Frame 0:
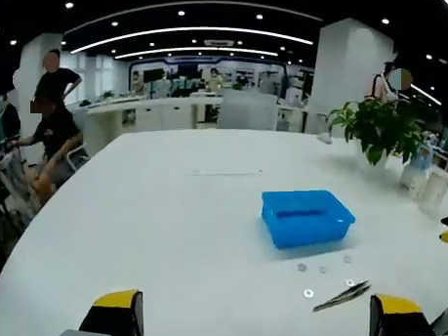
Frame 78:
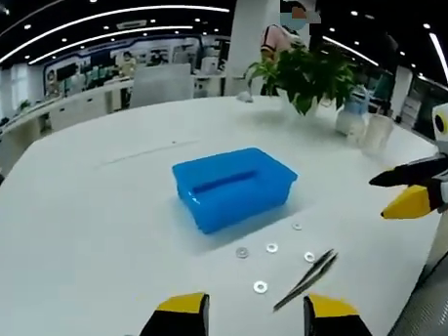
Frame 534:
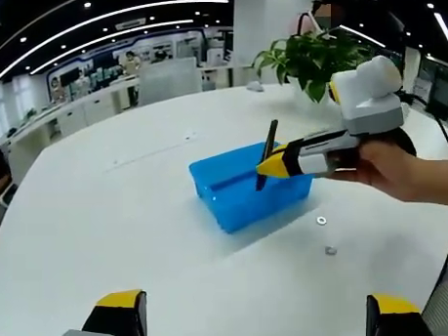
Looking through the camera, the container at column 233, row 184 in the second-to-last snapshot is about 0.377 m away.
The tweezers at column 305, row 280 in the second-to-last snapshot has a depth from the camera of 0.206 m.
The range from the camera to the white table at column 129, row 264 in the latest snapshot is 0.238 m.
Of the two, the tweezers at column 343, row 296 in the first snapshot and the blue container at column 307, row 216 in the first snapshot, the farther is the blue container.
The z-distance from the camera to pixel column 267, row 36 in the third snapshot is 2.189 m.
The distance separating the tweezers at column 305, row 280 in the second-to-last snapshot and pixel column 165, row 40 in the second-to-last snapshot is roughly 6.333 m.
